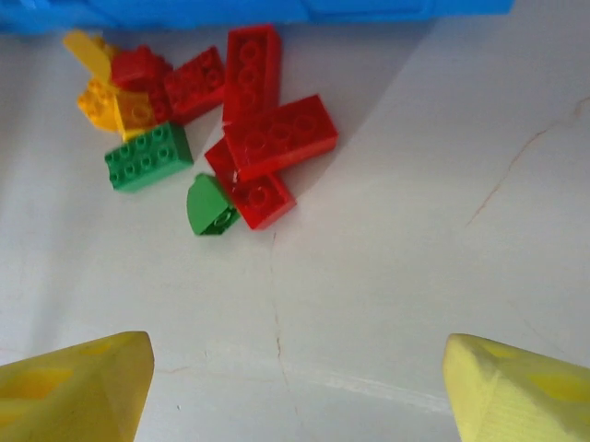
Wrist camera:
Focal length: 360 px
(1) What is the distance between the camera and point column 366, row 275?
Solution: 9.1in
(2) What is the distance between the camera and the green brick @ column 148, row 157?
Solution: 10.2in
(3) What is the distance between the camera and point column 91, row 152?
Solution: 12.2in
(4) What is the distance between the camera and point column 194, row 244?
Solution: 10.8in
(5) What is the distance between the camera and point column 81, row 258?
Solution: 12.3in
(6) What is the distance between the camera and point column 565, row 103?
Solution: 7.7in
